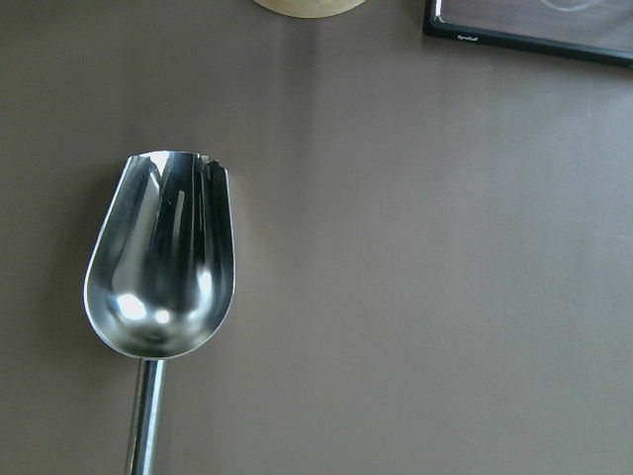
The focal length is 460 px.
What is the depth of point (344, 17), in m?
0.350
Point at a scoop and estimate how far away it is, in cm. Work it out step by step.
Location: (159, 286)
Edges: (84, 287), (214, 331)
Size in pixels = √((214 − 84)² + (331 − 287)²) = 137 px
Actual size ≈ 9.0 cm
Distance from the camera = focal length × actual size ÷ size in pixels = 460 × 9.0 ÷ 137 = 30.2 cm
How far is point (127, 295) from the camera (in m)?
0.316
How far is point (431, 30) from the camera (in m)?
0.348
